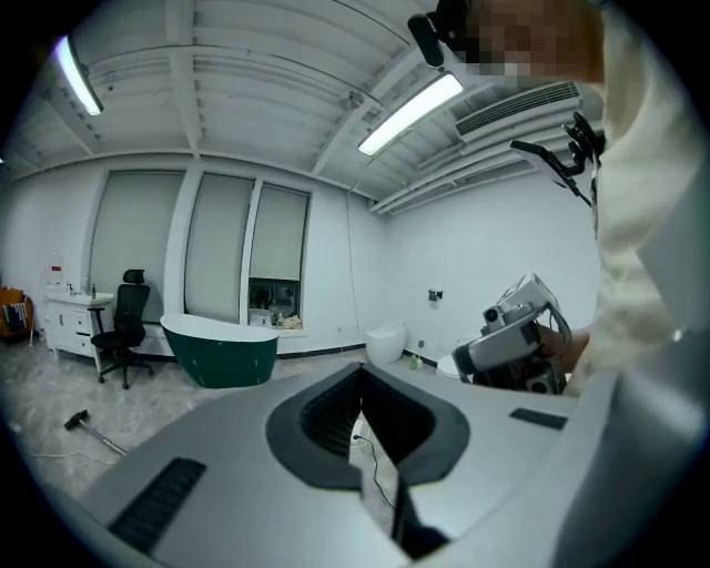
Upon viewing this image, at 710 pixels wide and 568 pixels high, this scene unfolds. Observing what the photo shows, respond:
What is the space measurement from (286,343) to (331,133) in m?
2.793

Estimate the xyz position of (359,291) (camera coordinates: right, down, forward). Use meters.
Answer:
(0.024, 0.134, 2.819)

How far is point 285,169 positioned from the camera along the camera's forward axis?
6.544 feet

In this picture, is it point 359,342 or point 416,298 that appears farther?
point 359,342

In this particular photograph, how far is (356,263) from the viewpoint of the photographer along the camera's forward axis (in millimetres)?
2786

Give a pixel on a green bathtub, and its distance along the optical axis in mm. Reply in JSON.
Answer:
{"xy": [222, 350], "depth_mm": 1224}

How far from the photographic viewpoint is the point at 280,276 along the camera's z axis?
2.338m

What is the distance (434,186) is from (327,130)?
1.511 metres

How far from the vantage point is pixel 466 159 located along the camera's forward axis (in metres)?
1.393

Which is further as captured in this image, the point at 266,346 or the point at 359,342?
the point at 359,342

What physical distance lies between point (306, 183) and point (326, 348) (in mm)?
2615

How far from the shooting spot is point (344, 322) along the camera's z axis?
8.790 ft

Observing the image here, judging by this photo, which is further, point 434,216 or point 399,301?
point 399,301

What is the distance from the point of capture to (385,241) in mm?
3100

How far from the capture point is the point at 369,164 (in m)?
2.142

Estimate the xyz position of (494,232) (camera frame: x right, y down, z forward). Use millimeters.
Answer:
(1569, -590, 1587)

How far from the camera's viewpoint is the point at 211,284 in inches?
71.03

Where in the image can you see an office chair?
(120, 327)

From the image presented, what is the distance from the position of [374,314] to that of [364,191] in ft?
7.100
